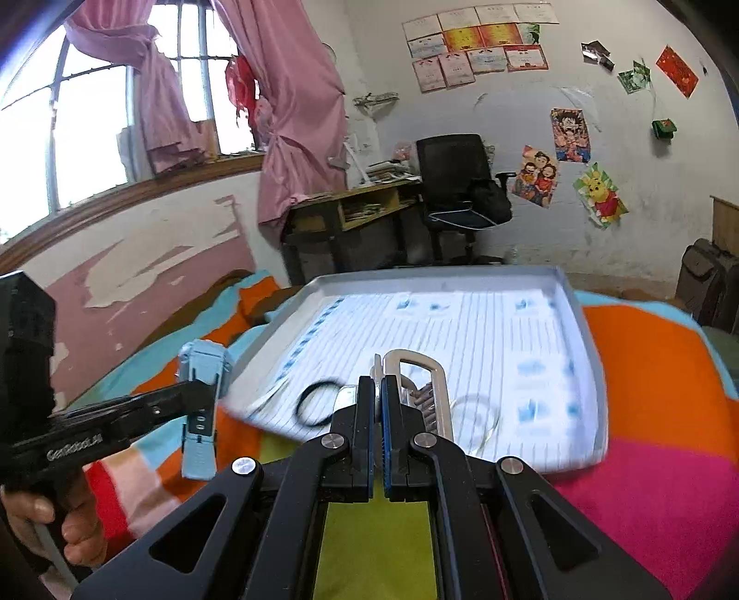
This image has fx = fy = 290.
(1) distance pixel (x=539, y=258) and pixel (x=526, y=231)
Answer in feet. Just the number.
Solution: 0.7
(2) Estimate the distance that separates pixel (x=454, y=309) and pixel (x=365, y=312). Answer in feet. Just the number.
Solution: 0.3
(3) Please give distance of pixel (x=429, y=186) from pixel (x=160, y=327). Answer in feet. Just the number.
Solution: 5.2
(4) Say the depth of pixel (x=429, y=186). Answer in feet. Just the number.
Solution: 5.2
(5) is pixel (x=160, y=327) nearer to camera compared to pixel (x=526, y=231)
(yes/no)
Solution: yes
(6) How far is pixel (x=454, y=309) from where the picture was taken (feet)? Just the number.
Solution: 1.0
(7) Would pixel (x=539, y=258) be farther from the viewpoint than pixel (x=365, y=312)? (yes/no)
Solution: yes
